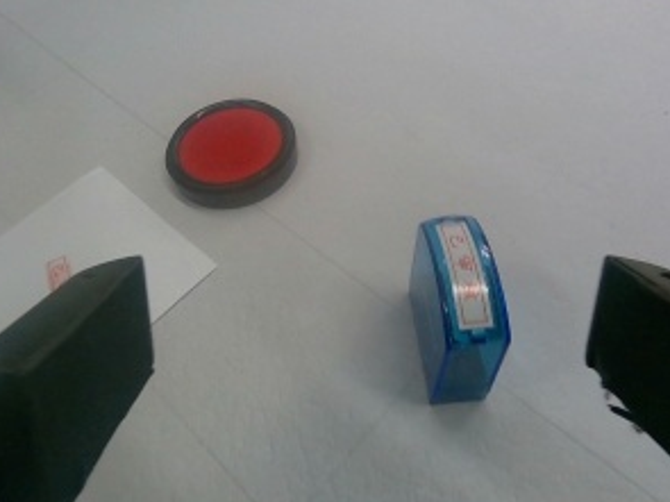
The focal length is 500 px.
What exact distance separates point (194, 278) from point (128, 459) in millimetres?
80

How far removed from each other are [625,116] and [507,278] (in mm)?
122

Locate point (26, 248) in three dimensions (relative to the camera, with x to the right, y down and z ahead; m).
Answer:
(-0.158, -0.001, 0.247)

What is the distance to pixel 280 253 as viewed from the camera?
0.23 m

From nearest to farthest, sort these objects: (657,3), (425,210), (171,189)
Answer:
(425,210), (171,189), (657,3)

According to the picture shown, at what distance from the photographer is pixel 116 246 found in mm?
242

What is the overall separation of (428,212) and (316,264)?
0.06 metres

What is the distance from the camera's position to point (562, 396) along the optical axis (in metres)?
0.18

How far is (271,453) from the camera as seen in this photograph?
0.18m

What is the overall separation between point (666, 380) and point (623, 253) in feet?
0.52

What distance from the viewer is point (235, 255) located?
233 millimetres

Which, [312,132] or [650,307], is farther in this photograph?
[312,132]

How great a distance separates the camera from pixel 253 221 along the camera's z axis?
24.3cm

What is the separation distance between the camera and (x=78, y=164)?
0.910 feet

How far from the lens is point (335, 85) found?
0.29 m

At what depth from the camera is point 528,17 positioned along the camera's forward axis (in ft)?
1.03

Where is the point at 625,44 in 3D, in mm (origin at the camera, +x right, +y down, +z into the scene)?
(171, -122, 292)

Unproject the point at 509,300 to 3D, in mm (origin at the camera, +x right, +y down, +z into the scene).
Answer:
(73, 21, 208)

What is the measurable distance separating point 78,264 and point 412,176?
17.1cm

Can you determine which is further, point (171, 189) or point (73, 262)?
point (171, 189)

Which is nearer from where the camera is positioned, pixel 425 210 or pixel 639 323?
pixel 639 323

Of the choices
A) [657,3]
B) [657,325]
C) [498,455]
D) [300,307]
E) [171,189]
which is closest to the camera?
[657,325]

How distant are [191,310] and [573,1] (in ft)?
1.00
